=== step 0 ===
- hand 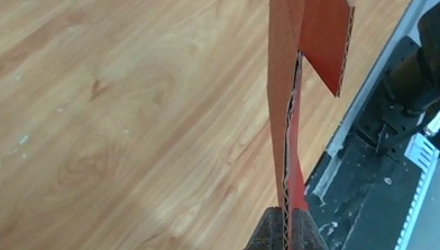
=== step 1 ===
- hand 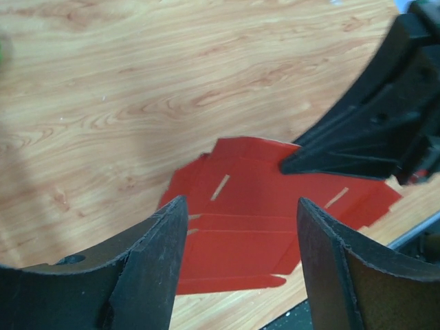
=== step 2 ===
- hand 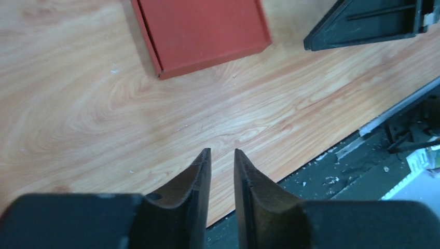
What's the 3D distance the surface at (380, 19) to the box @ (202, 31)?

About 16.1 centimetres apart.

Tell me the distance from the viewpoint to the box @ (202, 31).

The camera is 22.3 centimetres from the box @ (202, 31).

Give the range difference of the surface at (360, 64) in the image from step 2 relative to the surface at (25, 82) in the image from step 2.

About 12.9 centimetres.

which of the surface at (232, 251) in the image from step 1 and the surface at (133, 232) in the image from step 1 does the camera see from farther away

The surface at (232, 251) in the image from step 1, I'd say.

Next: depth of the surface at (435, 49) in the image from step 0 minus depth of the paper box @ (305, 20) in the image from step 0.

It's 37.9 centimetres farther away.

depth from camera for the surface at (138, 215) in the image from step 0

I'd say 40.2 centimetres.

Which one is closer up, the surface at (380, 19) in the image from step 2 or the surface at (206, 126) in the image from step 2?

The surface at (380, 19) in the image from step 2 is closest.

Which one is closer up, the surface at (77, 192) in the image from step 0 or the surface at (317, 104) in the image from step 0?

The surface at (77, 192) in the image from step 0 is nearer.

